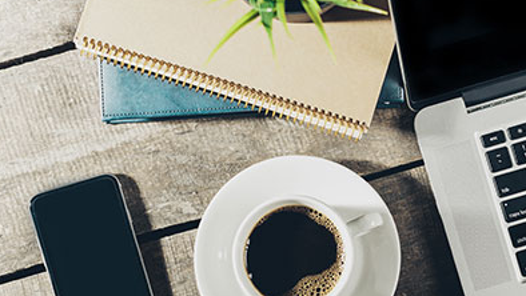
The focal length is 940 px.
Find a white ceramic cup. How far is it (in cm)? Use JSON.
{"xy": [345, 238], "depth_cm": 62.0}
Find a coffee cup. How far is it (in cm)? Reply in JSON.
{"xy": [298, 254], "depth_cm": 65.1}
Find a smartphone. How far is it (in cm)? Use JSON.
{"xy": [98, 276], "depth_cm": 66.6}
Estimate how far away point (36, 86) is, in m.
0.689
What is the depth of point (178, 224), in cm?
68.5
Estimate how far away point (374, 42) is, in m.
0.642
